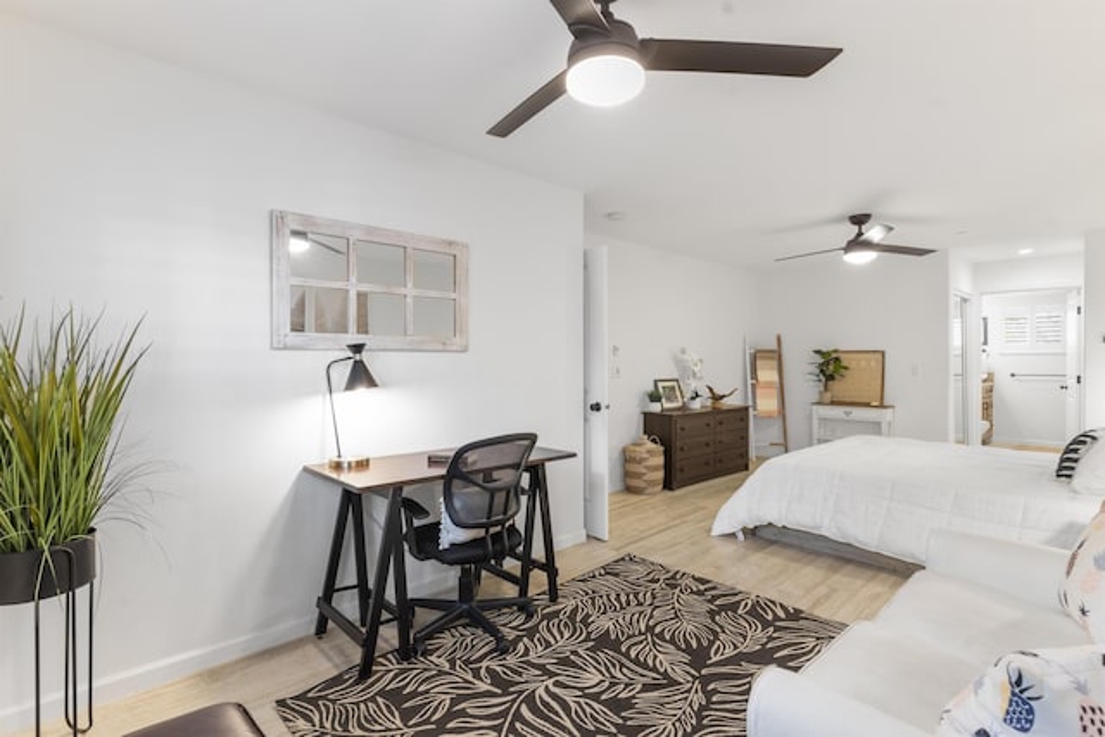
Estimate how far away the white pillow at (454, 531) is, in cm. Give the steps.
Opposite edges: (442, 497), (442, 549)
Real size ≈ 22.6 cm
Apparent size = 549 - 497 = 52 px
Focal length ≈ 530 px
Distance from the camera = focal length × real size / apparent size = 530 × 22.6 / 52 = 230.3 cm
